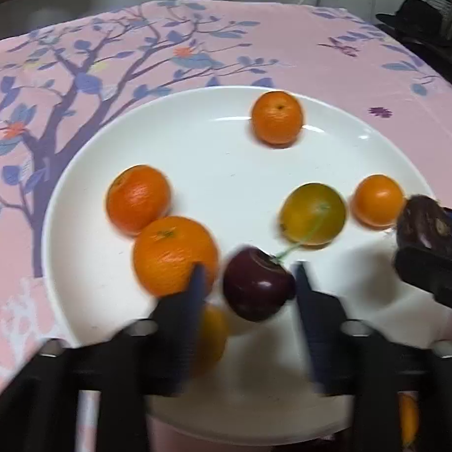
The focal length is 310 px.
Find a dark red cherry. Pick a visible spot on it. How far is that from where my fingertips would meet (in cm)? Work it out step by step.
Where the fingertips would meet: pixel (247, 276), depth: about 13.1 cm
Dark red cherry: pixel (258, 284), depth: about 10.6 cm
Forward = object depth - fingertip depth = 10.6 - 13.1 = -2.5 cm
Right of the fingertips: about 0.4 cm
Down from the fingertips: about -0.3 cm
Distance = sqrt(forward^2 + right^2 + down^2) = sqrt((-2.5)^2 + 0.4^2 + (-0.3)^2) = 2.5 cm
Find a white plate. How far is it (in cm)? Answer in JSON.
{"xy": [203, 148], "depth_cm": 23.5}
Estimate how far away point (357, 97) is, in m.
0.335
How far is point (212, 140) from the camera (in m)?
0.240
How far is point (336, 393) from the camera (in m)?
0.064
